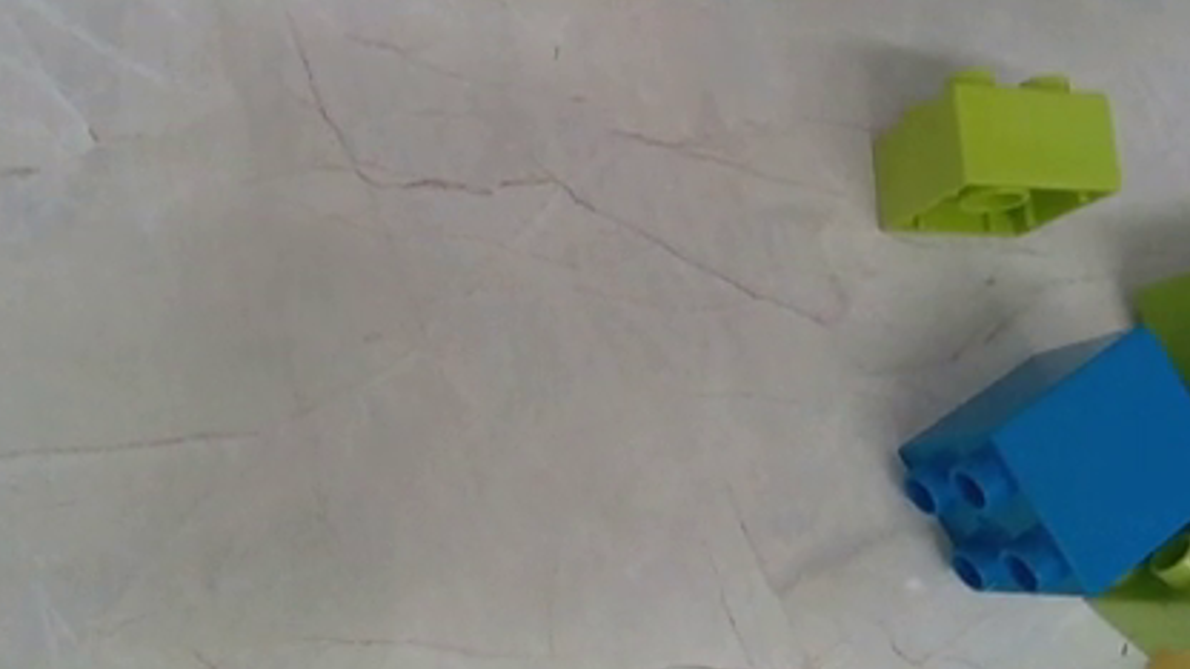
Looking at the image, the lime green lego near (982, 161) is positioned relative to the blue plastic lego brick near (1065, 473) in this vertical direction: up.
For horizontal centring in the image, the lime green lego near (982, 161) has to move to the left.
